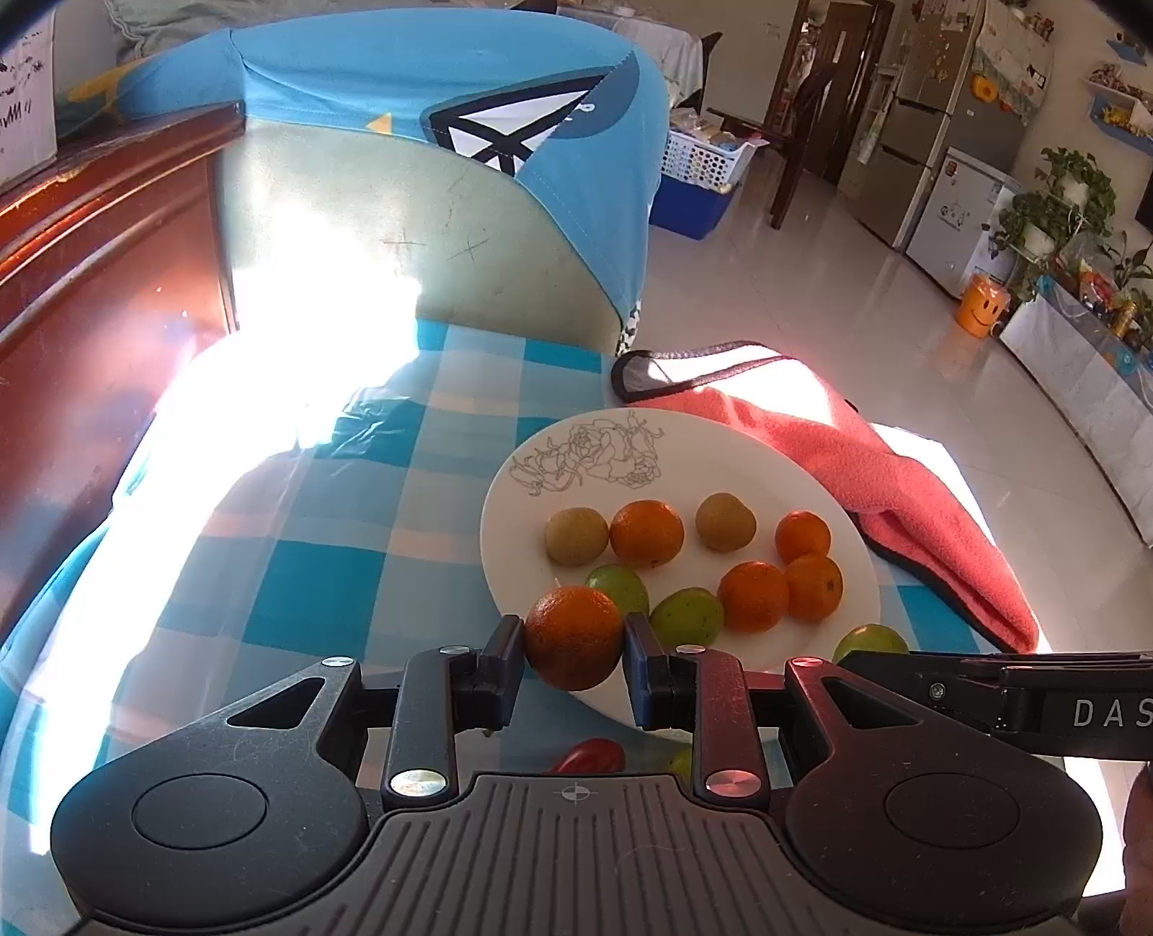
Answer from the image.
- If the camera were focused on the brownish fruit at <726, 524>, would switching to the orange at <574, 631> mean focusing farther away?
- no
- Panning which way, right or left, would bring the pink towel at <902, 508> through the centre of the view before it exits?
- right
